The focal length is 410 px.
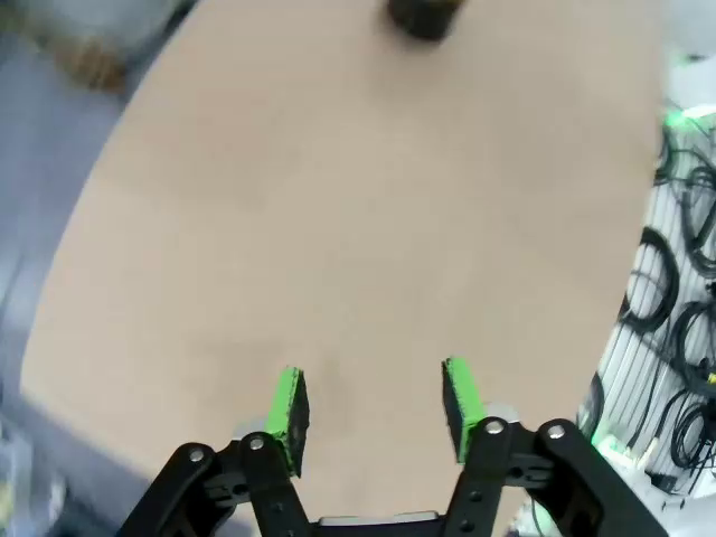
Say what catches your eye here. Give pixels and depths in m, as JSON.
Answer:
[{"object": "pen holder", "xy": [425, 17], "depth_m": 0.348}]

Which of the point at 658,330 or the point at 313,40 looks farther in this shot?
the point at 658,330

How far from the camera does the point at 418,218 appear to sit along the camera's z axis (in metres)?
0.385

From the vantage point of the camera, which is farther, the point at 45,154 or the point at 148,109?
the point at 45,154

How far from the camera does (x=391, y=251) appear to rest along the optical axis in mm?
381

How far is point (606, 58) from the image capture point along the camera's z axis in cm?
42.1

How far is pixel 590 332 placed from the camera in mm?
407

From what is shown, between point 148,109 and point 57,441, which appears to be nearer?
point 148,109

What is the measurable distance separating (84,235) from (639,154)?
65.7 centimetres

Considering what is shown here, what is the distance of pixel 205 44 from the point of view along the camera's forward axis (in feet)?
1.193

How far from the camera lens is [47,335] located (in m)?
0.338

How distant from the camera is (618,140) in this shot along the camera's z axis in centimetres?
41.7

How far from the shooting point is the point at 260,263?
1.205 ft

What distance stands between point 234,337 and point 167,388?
3.50 inches

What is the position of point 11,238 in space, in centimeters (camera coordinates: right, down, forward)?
(-127.9, -12.8, 110.5)

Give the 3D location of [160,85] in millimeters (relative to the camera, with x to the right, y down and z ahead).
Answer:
(-205, -196, 357)

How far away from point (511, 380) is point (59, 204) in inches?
57.08

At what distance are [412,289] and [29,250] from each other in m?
1.434
